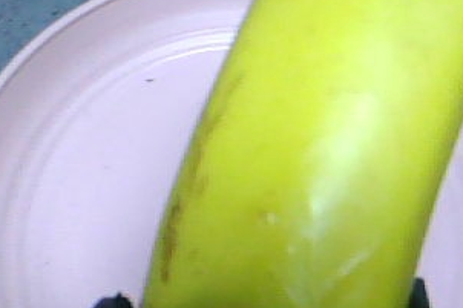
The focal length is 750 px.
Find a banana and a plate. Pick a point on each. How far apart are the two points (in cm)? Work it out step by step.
Banana: at (295, 224), depth ≈ 9.8 cm
Plate: at (69, 149), depth ≈ 27.2 cm
Gap in the image plane ≈ 8.0 cm
Depth gap = 27.2 − 9.8 = 17.4 cm
Straight-line distance = √(gap in the image plane² + depth gap²) = √(8.0² + 17.4²) = 19.2 cm
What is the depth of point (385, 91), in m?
0.103
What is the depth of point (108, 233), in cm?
26.5
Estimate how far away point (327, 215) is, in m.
0.098
